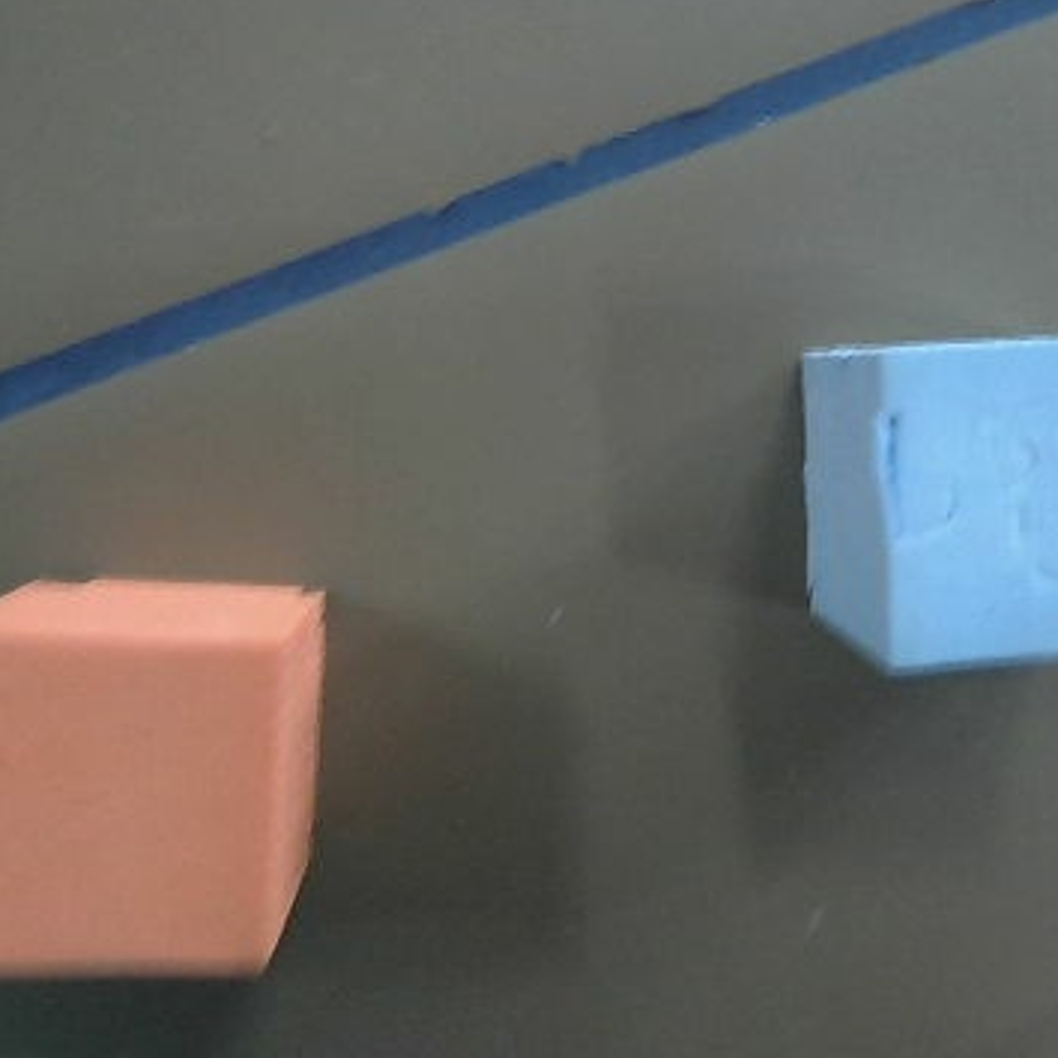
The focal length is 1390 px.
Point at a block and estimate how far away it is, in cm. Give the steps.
Location: (987, 476)
Opposite edges: (981, 343), (996, 663)
Span in pixels = sqrt((996 - 981)^2 + (663 - 343)^2) = 320 px
Physical span ≈ 5.4 cm
Distance from the camera = focal length * physical span / span in pixels = 1390 * 5.4 / 320 = 23.5 cm
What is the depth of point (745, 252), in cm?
29.2
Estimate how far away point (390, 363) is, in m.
0.29
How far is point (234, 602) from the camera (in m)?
0.27
